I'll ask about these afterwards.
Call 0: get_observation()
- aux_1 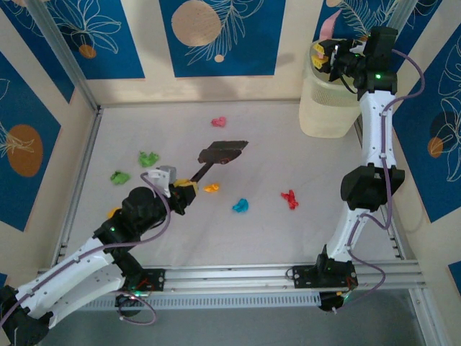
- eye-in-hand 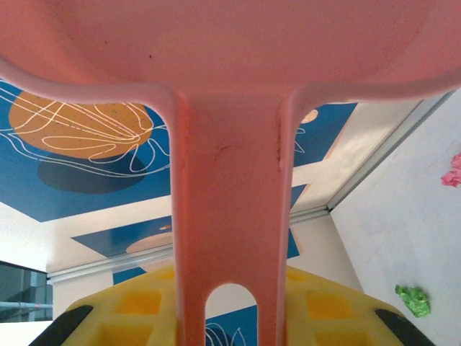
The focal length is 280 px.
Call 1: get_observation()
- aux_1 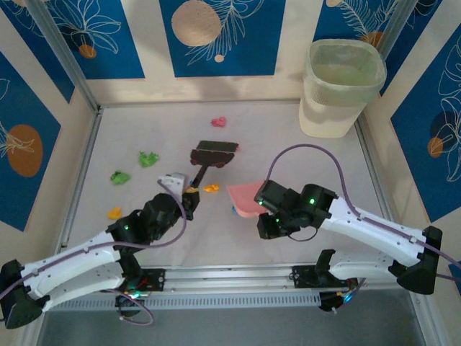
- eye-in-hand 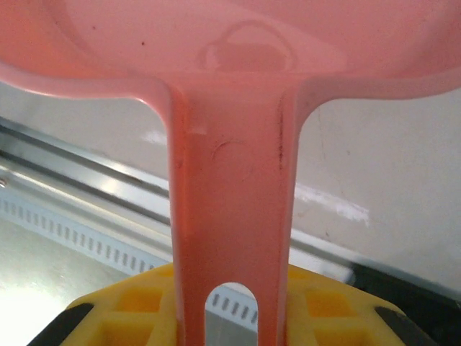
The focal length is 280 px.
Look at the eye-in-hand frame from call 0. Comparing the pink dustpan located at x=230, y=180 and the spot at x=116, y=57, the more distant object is the spot at x=116, y=57.
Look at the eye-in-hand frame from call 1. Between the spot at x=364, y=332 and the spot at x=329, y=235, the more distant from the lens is the spot at x=329, y=235.
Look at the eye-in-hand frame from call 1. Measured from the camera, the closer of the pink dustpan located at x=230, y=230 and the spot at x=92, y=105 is the pink dustpan located at x=230, y=230.
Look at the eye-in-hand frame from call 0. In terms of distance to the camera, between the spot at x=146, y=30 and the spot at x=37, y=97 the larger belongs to the spot at x=37, y=97.
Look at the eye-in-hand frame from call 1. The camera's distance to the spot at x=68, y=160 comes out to 0.291m.
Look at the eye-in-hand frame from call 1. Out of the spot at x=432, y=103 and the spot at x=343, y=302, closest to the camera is the spot at x=343, y=302.
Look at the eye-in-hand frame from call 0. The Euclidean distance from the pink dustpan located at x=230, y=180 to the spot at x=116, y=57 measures 0.060m.
